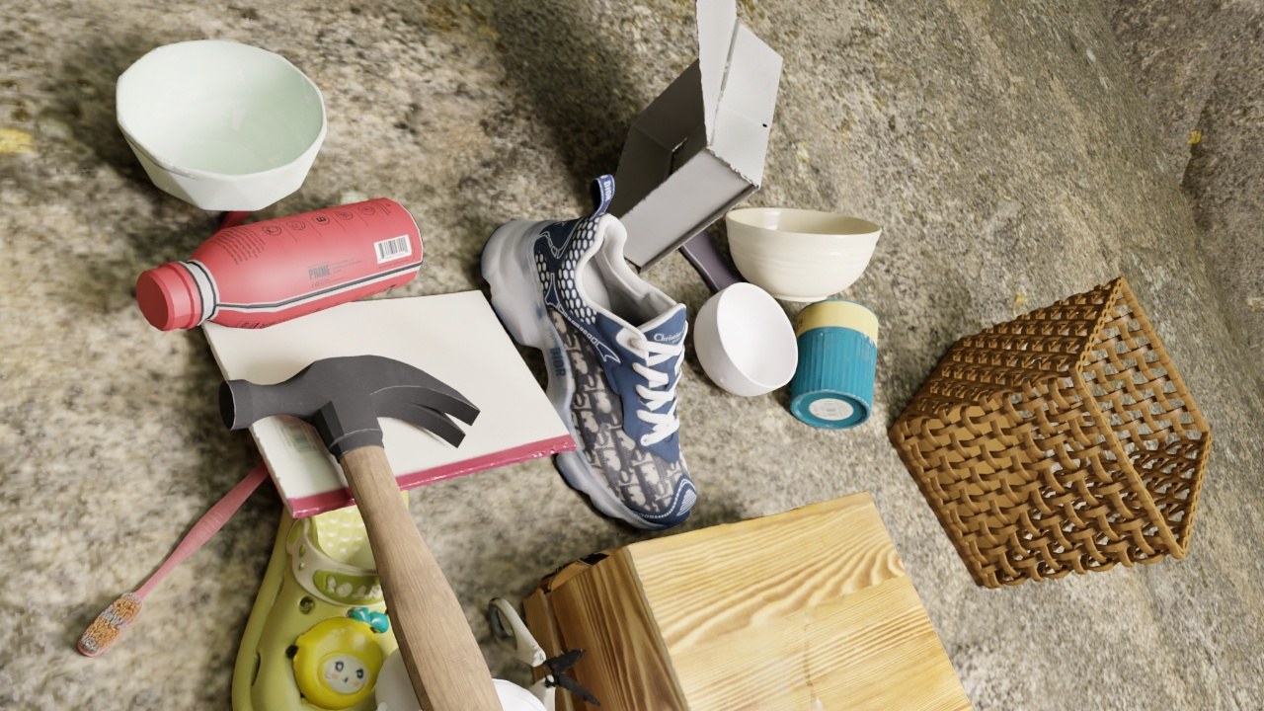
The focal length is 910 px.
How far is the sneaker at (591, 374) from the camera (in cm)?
68.1
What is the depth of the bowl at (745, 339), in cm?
84.1
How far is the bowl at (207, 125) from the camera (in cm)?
56.3
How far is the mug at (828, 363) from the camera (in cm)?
91.4
